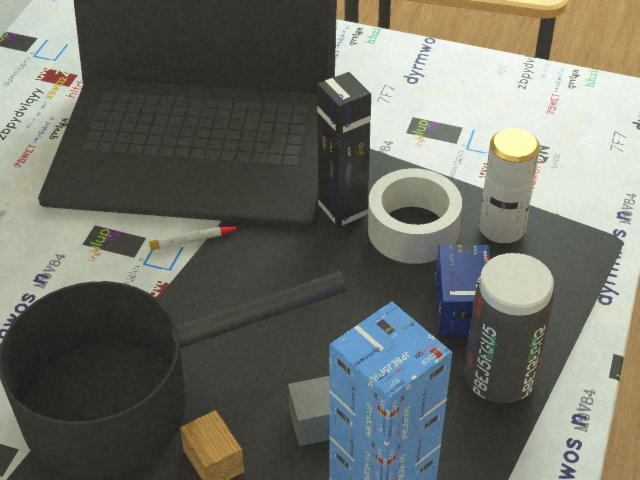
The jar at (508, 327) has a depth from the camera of 106 cm.
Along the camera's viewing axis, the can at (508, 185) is 123 cm out.
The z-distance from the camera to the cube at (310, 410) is 109 cm.
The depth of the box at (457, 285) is 119 cm.
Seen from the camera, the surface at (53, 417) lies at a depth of 114 cm.
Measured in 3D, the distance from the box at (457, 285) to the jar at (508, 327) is 13 cm.
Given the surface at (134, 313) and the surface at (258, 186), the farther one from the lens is the surface at (258, 186).
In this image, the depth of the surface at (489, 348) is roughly 109 cm.
